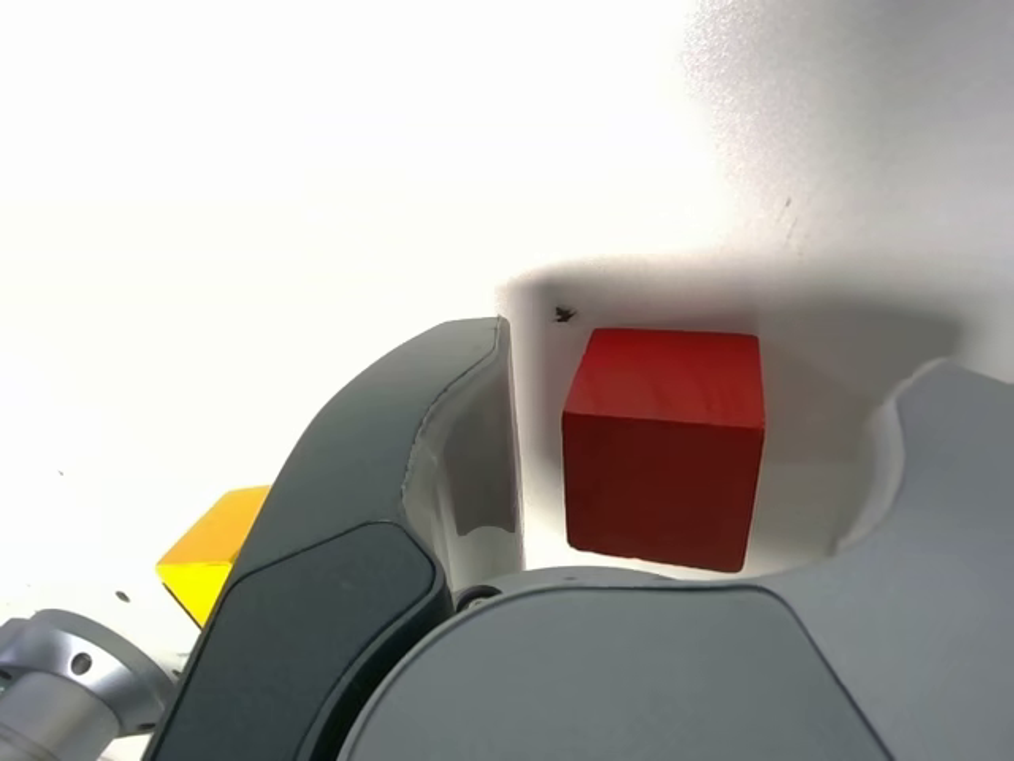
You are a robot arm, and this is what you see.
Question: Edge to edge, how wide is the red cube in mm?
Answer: 38

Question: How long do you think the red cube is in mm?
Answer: 55

